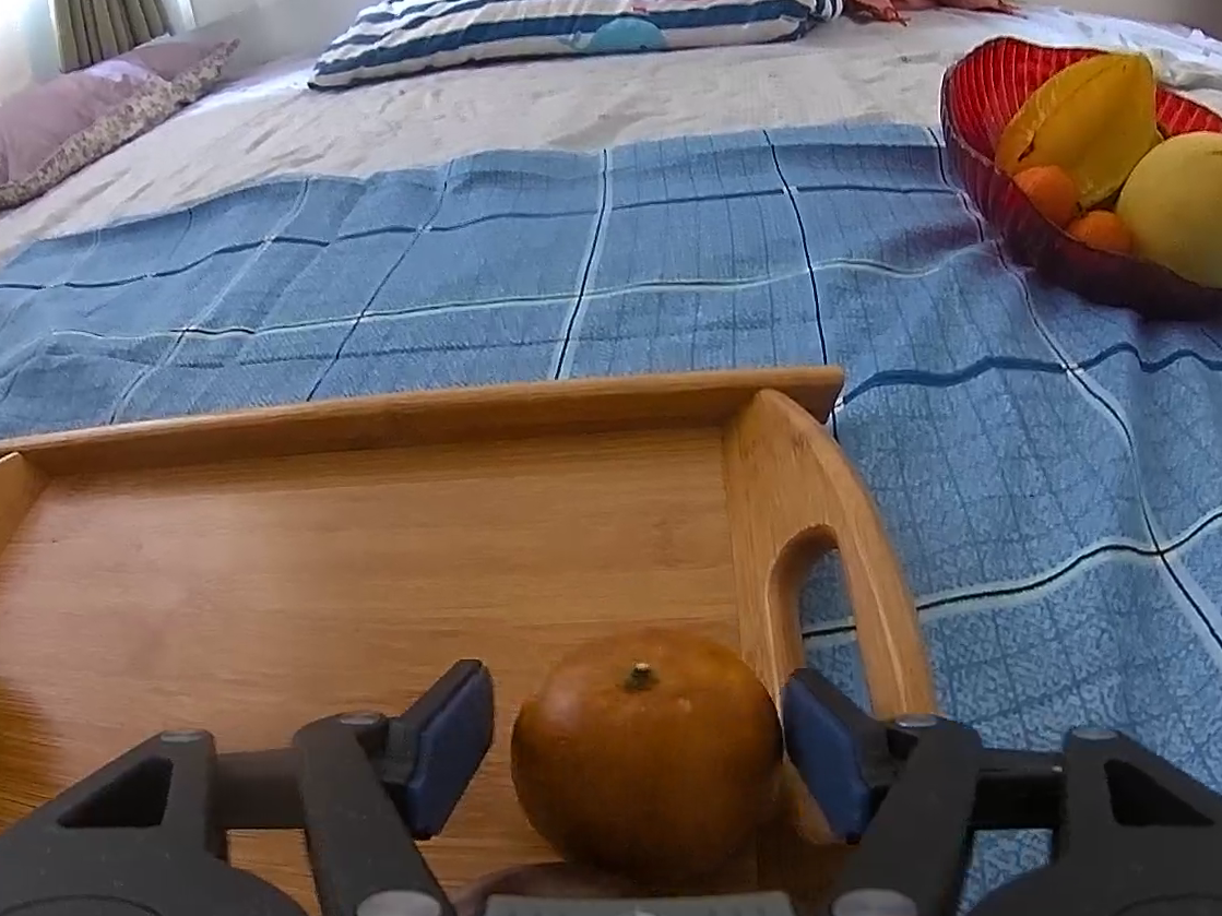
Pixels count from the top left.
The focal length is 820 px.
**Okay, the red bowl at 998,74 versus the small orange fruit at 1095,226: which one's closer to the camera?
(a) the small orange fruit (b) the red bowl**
a

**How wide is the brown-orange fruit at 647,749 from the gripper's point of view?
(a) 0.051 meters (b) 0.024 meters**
a

